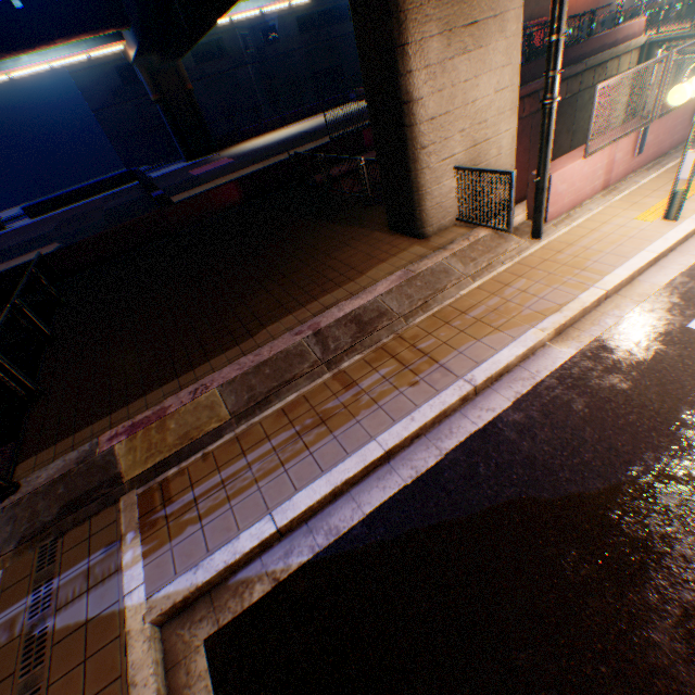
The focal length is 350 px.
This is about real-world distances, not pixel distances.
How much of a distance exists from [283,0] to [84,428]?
108 feet

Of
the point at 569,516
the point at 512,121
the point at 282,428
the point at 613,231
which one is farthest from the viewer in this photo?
the point at 512,121

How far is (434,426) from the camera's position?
4.53m

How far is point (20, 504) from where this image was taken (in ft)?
15.5

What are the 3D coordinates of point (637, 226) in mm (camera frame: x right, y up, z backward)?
(5443, 2269, -6512)

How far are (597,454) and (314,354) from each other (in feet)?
13.1

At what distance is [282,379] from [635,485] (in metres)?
4.51

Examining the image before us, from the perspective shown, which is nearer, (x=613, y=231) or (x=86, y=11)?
(x=613, y=231)

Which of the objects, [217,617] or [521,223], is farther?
[521,223]

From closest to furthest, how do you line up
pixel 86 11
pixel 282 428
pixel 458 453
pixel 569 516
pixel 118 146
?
pixel 569 516 < pixel 458 453 < pixel 282 428 < pixel 86 11 < pixel 118 146

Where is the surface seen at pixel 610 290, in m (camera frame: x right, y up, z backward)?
(4.14, 0.90, -5.46)

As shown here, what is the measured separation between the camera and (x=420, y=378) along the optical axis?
4965 mm

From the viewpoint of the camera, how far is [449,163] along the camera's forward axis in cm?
720

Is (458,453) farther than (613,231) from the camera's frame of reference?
No

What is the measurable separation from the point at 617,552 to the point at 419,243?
630 centimetres

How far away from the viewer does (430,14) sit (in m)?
5.70

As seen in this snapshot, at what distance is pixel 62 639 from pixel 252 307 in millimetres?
5517

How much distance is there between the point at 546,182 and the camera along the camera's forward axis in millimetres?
6305

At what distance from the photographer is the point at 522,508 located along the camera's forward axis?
3.56 m

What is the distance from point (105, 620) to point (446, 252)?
738 cm

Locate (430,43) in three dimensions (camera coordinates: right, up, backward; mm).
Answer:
(1412, 5159, -5906)

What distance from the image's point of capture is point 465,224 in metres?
8.22

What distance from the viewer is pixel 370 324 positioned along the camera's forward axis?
6.06 meters
